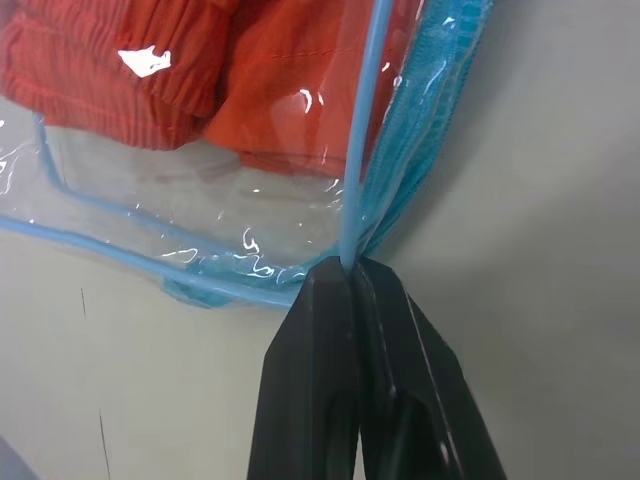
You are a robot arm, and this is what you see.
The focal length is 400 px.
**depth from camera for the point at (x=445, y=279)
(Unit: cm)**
10.0 cm

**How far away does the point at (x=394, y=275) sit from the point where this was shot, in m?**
0.082 m

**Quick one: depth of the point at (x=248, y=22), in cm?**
10.9 cm

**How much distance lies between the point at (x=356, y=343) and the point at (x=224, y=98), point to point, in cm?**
8.7 cm

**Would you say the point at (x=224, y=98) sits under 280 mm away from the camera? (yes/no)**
yes

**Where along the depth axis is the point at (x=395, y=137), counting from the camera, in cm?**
8.7 cm

